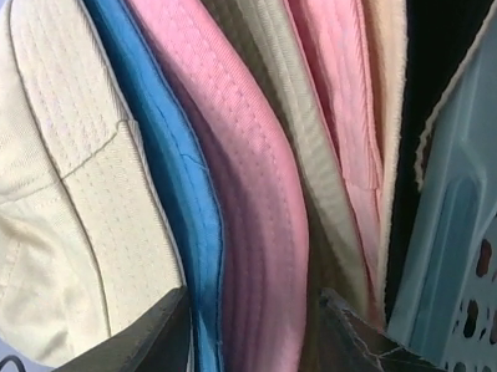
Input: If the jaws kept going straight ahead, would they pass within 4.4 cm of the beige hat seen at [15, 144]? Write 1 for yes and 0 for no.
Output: 0
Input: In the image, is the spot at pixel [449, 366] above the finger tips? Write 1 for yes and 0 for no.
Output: 0
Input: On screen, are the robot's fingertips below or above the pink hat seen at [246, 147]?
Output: Below
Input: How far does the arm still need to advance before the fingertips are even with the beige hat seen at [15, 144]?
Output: Roughly 5.4 cm
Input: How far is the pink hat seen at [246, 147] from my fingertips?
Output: Roughly 4.7 cm
